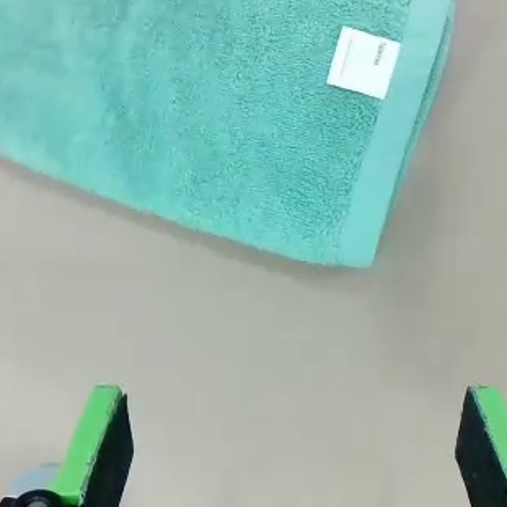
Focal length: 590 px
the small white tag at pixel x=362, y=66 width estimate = 3.2cm
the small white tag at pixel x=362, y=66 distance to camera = 29.7cm
